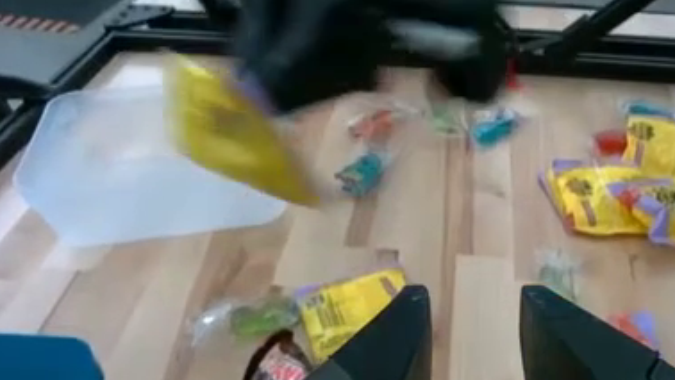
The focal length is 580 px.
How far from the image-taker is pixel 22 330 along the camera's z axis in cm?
41.5

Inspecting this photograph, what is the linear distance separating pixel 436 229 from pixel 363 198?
0.229 ft

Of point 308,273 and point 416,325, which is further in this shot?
point 308,273

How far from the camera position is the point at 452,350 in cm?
36.8

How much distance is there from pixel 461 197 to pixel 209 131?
27.9cm

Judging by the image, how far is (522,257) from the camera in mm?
423

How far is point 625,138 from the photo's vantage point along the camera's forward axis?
50.9 centimetres

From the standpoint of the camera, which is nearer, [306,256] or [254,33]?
[254,33]

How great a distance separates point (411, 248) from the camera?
0.440m

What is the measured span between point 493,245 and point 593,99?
0.252 metres

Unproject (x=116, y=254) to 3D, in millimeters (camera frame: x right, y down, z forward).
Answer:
(-164, 49, 463)

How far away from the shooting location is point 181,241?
1.536 ft

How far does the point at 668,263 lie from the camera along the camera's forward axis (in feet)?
1.325

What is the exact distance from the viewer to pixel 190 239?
0.467 meters

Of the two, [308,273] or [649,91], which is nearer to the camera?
[308,273]

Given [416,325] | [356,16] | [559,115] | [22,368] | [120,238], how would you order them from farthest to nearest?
[559,115] → [120,238] → [22,368] → [356,16] → [416,325]

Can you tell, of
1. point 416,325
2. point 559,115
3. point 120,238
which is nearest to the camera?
point 416,325

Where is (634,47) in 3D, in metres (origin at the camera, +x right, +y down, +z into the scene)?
(0.340, -0.165, 0.624)

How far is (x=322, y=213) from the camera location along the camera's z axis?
0.478 metres

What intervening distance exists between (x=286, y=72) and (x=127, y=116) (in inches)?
13.21

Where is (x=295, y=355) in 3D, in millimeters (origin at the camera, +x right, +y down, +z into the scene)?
(-24, 100, 353)

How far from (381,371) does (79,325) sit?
393 millimetres

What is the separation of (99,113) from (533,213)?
377mm
